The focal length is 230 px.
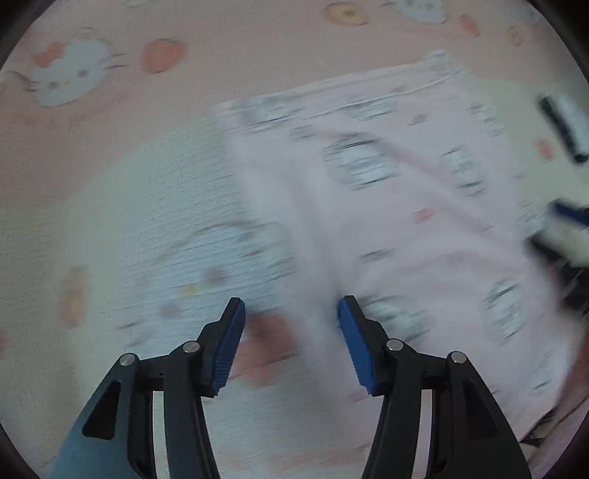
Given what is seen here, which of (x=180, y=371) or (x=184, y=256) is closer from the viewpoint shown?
(x=180, y=371)

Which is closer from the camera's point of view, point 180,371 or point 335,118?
point 180,371

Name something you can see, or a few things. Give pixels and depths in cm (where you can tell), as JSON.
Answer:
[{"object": "cartoon-cat bedsheet", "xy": [110, 191]}, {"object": "pale pink garment", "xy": [398, 228], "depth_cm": 12.9}]

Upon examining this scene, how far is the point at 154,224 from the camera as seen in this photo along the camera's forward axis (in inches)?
5.68

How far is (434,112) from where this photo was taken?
143 mm

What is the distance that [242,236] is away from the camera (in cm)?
13.6

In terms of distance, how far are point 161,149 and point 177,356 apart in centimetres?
17.2

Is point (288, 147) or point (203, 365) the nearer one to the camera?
point (203, 365)

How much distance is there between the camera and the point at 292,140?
147mm

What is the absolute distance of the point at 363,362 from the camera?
0.079 metres

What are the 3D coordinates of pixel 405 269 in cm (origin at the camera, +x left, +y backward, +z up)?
(-6.7, -12.4, -1.4)

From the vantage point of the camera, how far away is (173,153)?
0.519 ft

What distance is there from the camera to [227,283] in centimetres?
13.1

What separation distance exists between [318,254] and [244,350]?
0.072m

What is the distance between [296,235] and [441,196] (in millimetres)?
103

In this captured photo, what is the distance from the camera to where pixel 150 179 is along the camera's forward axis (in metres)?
0.155

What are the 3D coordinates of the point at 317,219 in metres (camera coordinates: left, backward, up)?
(-0.015, -0.134, 0.016)

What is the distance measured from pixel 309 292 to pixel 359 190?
2.74 inches
